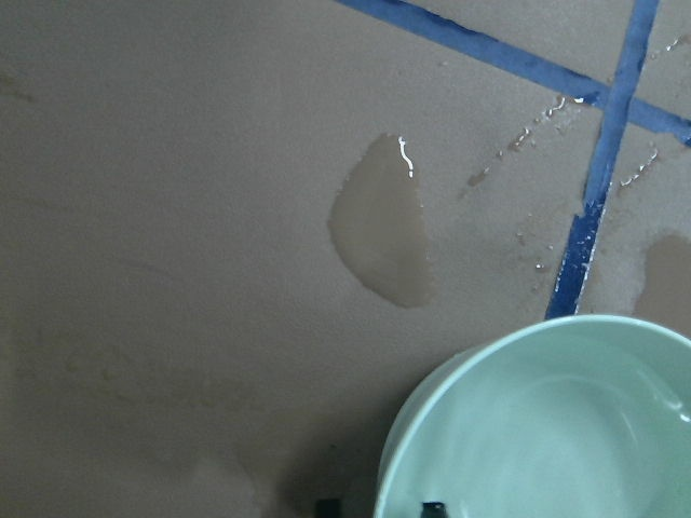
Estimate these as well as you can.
please estimate depth for the surface at (91, 145)
A: 6.2 in
B: 60.5 in
C: 28.4 in
D: 13.3 in
A
Work out whether the surface at (507, 358) or the surface at (676, 30) is the more distant one.
A: the surface at (507, 358)
B: the surface at (676, 30)
B
What is the distance between the camera and the surface at (463, 409)?
A: 6.6 in
B: 1.5 in
C: 3.1 in
D: 14.0 in
A
How far away from the viewer does the surface at (425, 462) sit?
A: 6.4 in
B: 9.3 in
A
how far between the surface at (444, 338) and the surface at (425, 462)
A: 0.4 in
B: 0.8 in
C: 1.6 in
C
I'd like the distance from the camera to the surface at (337, 194).
A: 3.5 in
B: 6.7 in
C: 12.7 in
D: 24.2 in
B
